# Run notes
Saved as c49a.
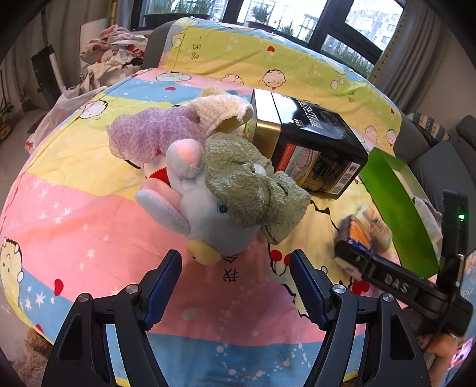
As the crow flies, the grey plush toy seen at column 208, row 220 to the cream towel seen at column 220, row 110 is 8.7cm.
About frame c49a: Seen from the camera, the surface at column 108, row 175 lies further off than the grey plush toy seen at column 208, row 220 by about 5.4cm.
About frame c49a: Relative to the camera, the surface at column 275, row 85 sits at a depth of 48.3cm.
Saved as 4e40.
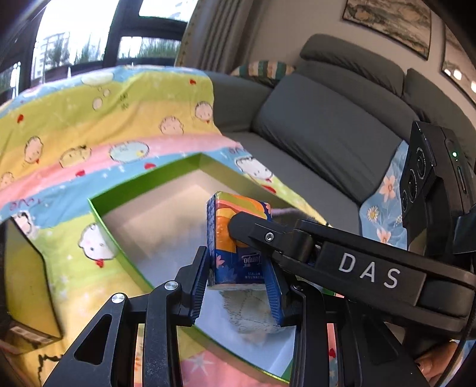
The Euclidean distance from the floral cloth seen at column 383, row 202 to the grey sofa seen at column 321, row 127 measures 33.9cm.
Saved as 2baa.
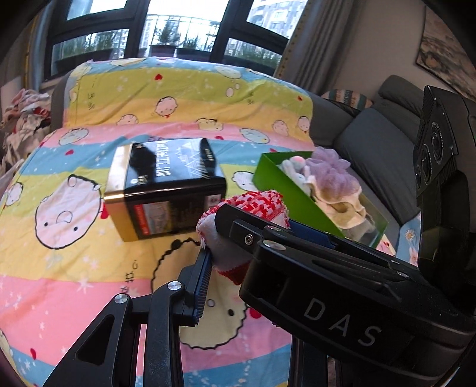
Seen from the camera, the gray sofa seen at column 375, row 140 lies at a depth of 64.1cm.
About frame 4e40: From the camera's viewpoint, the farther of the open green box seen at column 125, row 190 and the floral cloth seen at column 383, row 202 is the floral cloth.
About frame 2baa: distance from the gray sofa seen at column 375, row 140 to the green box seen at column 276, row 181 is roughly 71.3cm
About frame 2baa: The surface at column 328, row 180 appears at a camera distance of 29.4cm.
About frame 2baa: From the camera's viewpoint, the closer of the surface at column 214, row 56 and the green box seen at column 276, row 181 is the green box seen at column 276, row 181.
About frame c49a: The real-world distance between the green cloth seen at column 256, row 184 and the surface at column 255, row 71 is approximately 54.3cm.
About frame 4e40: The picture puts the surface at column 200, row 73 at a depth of 51.6cm.
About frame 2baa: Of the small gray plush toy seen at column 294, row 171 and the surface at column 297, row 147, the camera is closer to the small gray plush toy seen at column 294, row 171.
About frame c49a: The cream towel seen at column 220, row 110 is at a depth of 13.4cm.
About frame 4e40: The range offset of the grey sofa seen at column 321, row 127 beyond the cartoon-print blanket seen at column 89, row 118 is 24.2cm.
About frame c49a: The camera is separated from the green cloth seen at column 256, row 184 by 9.8cm.
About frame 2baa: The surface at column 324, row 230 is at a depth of 25.5cm.
